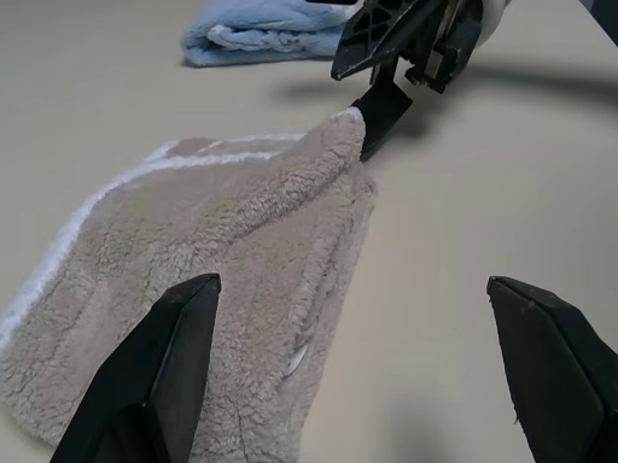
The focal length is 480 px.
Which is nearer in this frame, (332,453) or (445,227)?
(332,453)

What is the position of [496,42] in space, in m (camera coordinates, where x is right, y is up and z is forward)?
(0.193, 0.194, 0.489)

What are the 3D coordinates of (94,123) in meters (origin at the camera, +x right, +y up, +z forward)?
(-0.186, 0.094, 0.412)

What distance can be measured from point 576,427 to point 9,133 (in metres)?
0.47

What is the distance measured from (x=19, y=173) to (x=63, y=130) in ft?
0.21

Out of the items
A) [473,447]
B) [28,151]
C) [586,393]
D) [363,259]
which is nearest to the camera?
[586,393]

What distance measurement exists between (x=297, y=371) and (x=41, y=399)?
0.344ft

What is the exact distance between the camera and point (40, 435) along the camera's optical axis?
0.18 m

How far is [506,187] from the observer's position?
11.76 inches

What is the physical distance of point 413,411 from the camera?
18.9 cm

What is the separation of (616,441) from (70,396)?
188mm

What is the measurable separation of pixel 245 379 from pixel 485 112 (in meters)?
0.29

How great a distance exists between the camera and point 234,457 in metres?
0.17

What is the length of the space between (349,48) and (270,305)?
173 mm

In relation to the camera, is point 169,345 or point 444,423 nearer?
point 169,345

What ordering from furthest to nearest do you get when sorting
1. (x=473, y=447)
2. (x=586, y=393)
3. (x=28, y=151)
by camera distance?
(x=28, y=151) > (x=473, y=447) > (x=586, y=393)

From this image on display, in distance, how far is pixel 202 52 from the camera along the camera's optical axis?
50.0 centimetres

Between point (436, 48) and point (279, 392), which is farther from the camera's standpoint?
point (436, 48)

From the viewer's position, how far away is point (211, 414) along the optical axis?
17.9 cm

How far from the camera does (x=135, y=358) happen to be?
0.266 feet

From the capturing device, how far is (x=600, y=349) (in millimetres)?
86

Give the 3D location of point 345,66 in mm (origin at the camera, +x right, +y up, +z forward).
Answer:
(22, 99, 286)

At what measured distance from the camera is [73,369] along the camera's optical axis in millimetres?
198
